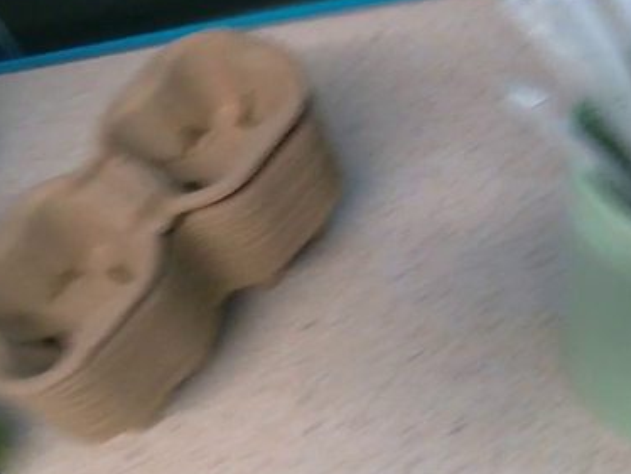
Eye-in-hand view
In real life, the brown pulp cup carrier is about 207 millimetres long.
The breadth of the brown pulp cup carrier is about 107 millimetres.
The estimated depth of the brown pulp cup carrier from the camera is 312 millimetres.
